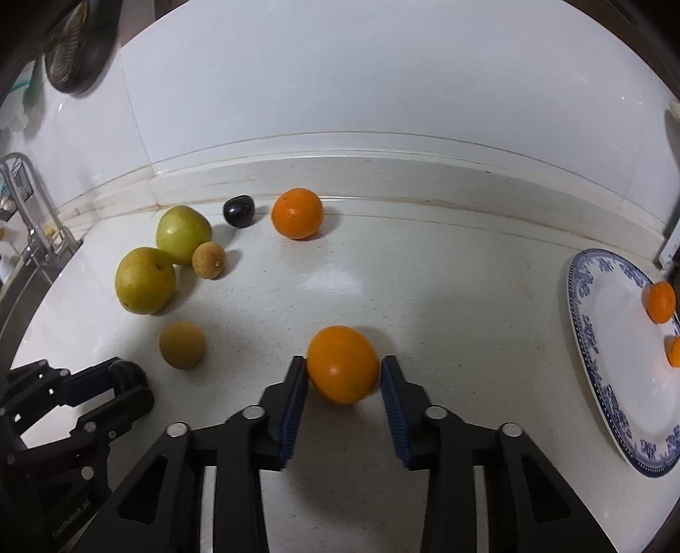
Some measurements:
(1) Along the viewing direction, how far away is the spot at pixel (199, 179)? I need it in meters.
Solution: The camera is 0.237 meters from the spot at pixel (199, 179).
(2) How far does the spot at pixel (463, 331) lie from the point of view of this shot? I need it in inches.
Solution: It's 5.3 inches away.
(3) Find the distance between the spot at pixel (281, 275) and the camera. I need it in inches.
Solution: 6.8 inches, roughly.
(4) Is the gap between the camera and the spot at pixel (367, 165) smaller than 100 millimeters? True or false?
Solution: false
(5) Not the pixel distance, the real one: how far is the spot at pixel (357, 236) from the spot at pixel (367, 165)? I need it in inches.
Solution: Just about 2.7 inches.
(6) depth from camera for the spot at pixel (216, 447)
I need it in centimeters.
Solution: 6.1 centimeters.
